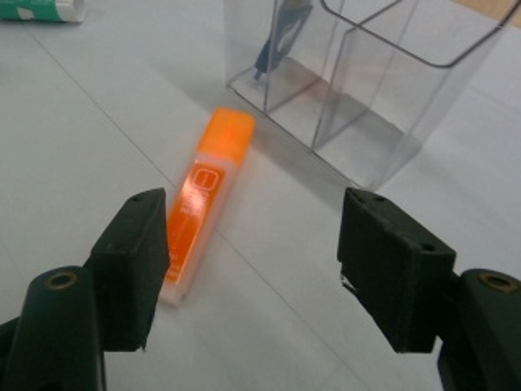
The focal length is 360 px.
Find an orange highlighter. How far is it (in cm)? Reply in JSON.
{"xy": [223, 142], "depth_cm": 19.9}
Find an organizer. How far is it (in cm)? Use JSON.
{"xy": [350, 69], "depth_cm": 15.8}
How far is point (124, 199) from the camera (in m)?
0.202
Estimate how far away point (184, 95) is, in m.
0.248
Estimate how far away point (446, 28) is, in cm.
17.2
